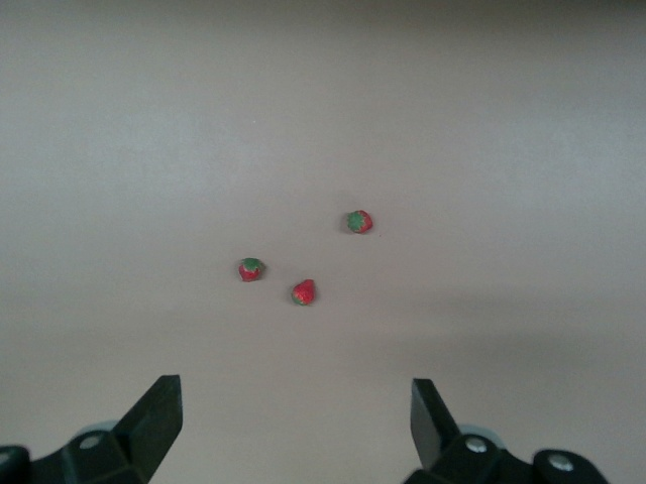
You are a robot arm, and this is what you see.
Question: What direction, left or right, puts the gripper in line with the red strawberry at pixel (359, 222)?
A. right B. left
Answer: A.

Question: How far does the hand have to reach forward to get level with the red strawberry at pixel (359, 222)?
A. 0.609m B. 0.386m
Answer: B.

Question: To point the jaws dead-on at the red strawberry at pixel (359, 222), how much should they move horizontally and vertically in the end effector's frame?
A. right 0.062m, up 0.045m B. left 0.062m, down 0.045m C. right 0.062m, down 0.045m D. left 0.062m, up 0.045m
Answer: A.

